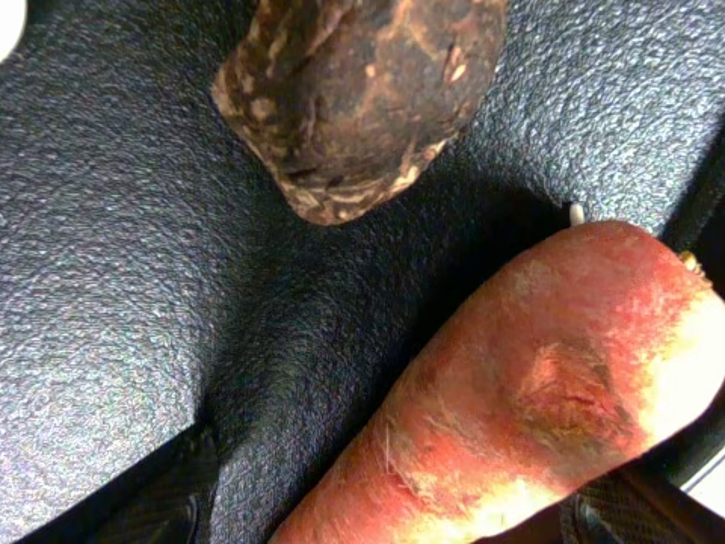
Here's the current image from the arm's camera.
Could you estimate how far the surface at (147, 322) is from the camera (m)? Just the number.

0.089

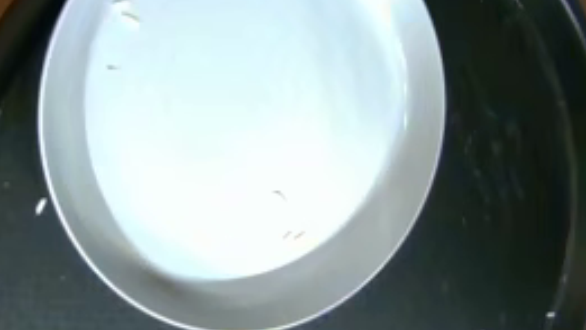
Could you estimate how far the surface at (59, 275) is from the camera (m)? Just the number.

0.300

